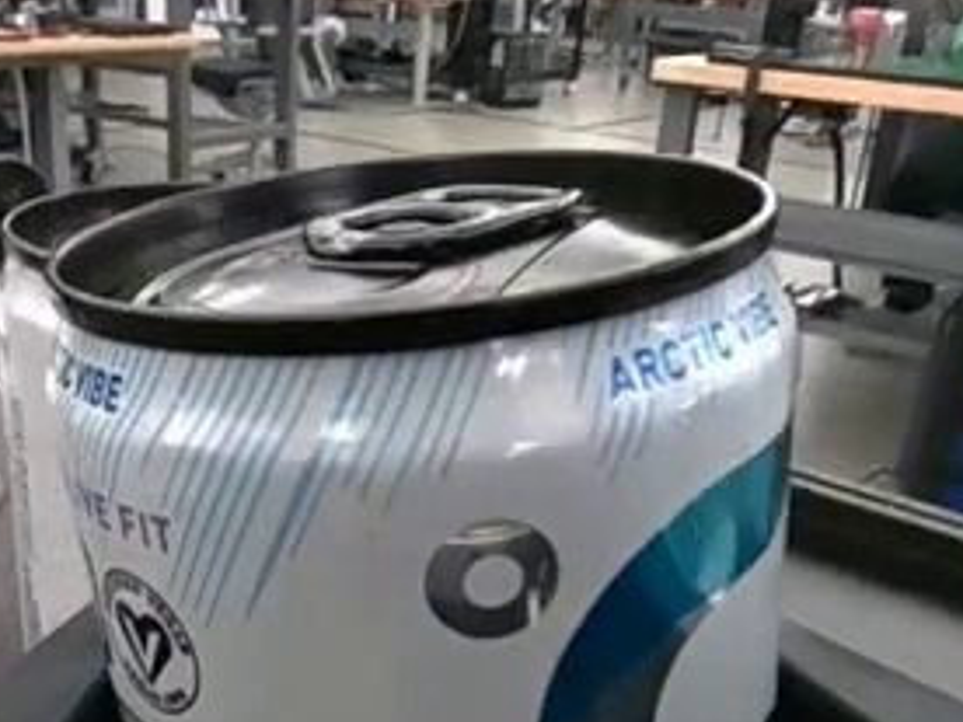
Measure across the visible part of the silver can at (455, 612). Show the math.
True size ≈ 4.7 cm
Edges: (102, 612), (776, 612)
Size in pixels = 776 − 102 = 674 px
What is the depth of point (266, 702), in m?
0.073
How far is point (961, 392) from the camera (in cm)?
216.9
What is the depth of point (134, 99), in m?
4.683
